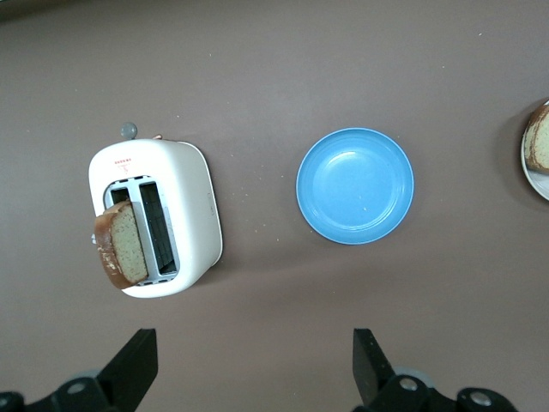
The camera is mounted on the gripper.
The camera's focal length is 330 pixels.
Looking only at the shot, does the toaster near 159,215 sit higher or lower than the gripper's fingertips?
higher
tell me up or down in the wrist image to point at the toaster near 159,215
up
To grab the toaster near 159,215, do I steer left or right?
left
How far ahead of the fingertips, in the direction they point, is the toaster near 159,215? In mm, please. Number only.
330
